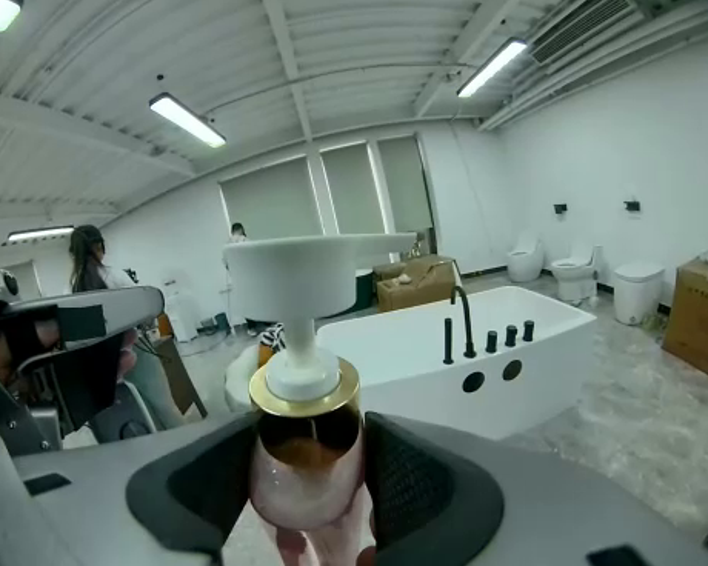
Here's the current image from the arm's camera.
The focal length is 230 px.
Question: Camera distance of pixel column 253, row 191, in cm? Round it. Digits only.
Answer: 347

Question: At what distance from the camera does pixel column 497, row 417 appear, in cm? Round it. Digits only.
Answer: 96

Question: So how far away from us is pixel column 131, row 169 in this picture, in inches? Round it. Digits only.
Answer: 87

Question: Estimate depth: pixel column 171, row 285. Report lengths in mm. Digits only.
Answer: 3235

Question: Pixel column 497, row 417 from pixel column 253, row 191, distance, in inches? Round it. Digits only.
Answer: 159

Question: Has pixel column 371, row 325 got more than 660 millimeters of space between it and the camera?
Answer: yes

